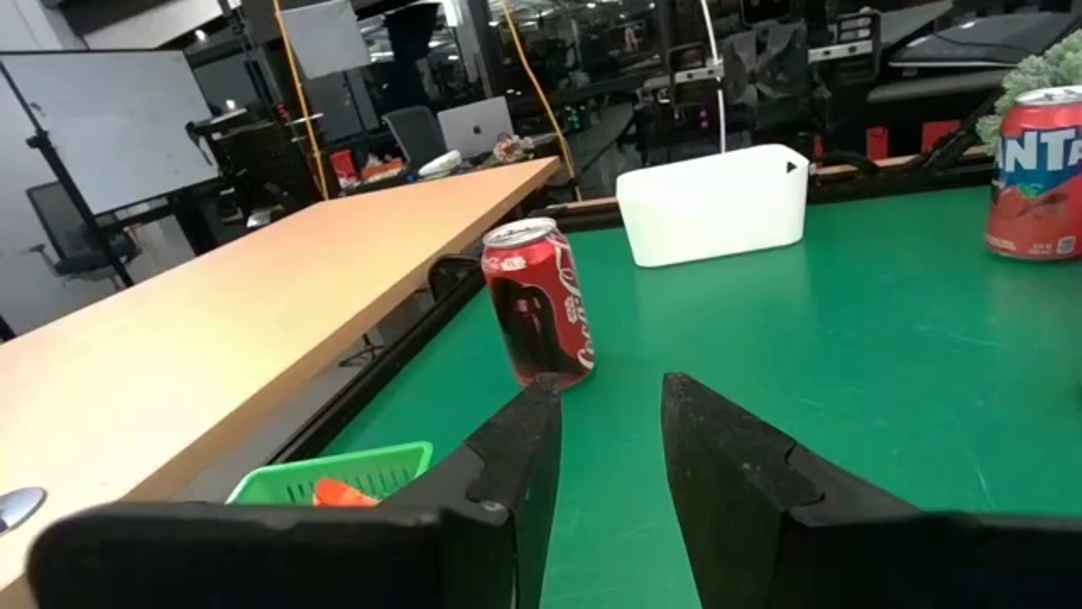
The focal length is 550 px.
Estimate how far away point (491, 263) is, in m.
0.385
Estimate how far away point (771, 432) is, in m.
0.079
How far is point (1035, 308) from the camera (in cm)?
37.7
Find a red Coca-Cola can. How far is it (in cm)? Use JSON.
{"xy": [528, 263], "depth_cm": 37.5}
